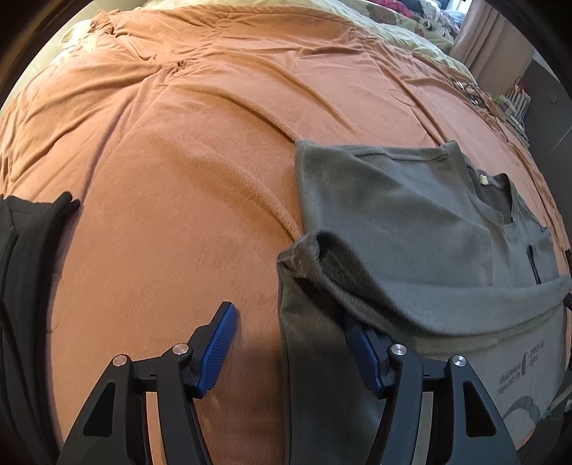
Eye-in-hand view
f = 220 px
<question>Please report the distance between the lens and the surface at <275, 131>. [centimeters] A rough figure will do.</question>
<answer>19 cm</answer>
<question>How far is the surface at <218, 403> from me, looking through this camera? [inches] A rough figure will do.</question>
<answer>4 in</answer>
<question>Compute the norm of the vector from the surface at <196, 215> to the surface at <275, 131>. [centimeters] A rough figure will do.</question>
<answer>11 cm</answer>
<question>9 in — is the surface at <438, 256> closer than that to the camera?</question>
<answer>yes</answer>
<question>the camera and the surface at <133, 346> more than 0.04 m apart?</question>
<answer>yes</answer>
